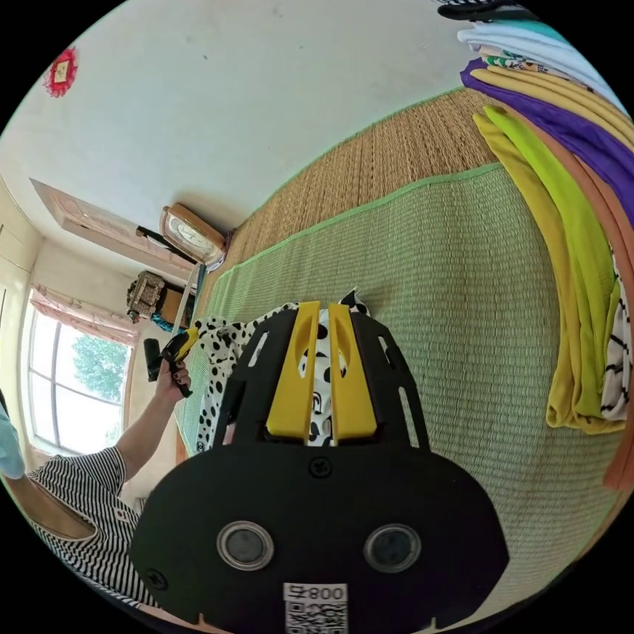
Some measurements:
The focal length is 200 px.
more distant of point column 332, row 271 / point column 433, row 394: Point column 332, row 271.
range to point column 339, row 197: 0.299 m.
depth reading for point column 162, row 224: 0.684 m.
more distant of point column 475, row 169 / point column 462, row 415: Point column 475, row 169.
point column 474, row 384 depth value: 0.115 m.
